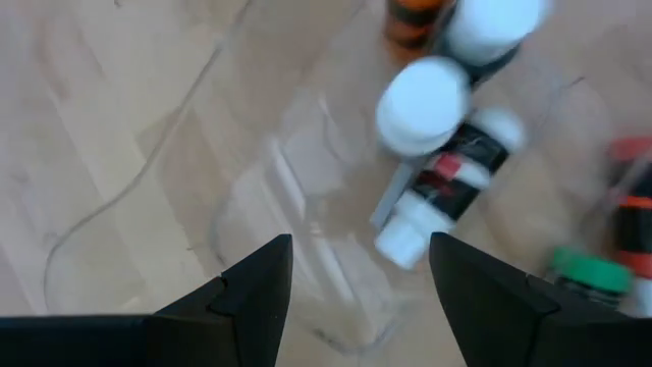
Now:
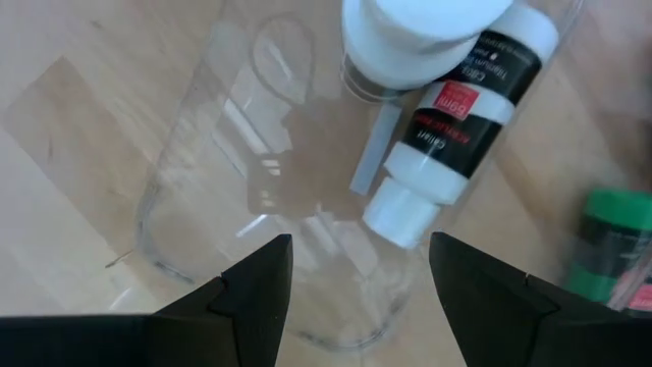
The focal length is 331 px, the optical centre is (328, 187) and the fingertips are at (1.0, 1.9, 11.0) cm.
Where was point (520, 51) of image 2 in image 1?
[492, 142]
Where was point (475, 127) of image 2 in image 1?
[460, 187]
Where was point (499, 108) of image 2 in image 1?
[476, 177]
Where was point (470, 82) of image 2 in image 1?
[457, 157]
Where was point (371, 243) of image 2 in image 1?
[382, 266]
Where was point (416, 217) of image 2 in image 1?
[414, 246]
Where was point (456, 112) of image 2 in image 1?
[446, 175]
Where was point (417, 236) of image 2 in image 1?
[414, 260]
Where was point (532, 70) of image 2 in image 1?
[501, 156]
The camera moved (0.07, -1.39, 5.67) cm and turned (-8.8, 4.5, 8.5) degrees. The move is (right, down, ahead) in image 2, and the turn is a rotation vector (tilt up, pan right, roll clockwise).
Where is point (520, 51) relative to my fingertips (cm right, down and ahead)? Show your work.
Same point in image 1: (492, 142)
Lens distortion: small
With the camera's turn undone = (492, 142) rotated by (8.8, -4.5, -8.5) degrees = (454, 69)
Disparity in x = 454 − 520 = -66 px
Pixels from centre = 454 − 328 = 126 px
Depth = (focal length × move right − pixels from centre × move ahead) / disparity = (331 × 0.07 − 126 × 5.67) / (-66) = (23.17 − 714.42) / (-66) = -691.25 / (-66) = 10.5 cm
Right of the camera = (x − centre x) × depth / focal length = (520 − 328) × 10.5 / 331 = 6.1 cm
Down from the camera = (y − centre y) × depth / focal length = (51 − 187) × 10.5 / 331 = -4.3 cm
Offset = (right, down, depth) − fingertips = (6.1, -4.3, 10.5) − (1.0, 1.9, 11.0) = (5.1, -6.2, -0.5) cm
Would closing now pinch that exact spot? no
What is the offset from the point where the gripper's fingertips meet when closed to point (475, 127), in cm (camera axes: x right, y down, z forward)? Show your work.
Same point in image 1: (460, 187)
Lens distortion: small
With the camera's turn undone = (460, 187) rotated by (8.8, -4.5, -8.5) degrees = (427, 119)
Disparity in x = 427 − 475 = -48 px
Pixels from centre = 427 − 328 = 99 px
Depth = (focal length × move right − pixels from centre × move ahead) / disparity = (331 × 0.07 − 99 × 5.67) / (-48) = (23.17 − 561.33) / (-48) = -538.16 / (-48) = 11.2 cm
Right of the camera = (x − centre x) × depth / focal length = (475 − 328) × 11.2 / 331 = 5.0 cm
Down from the camera = (y − centre y) × depth / focal length = (127 − 187) × 11.2 / 331 = -2.0 cm
Offset = (right, down, depth) − fingertips = (5.0, -2.0, 11.2) − (1.0, 1.9, 11.0) = (4.0, -3.9, 0.2) cm
Would closing now pinch that exact spot? no
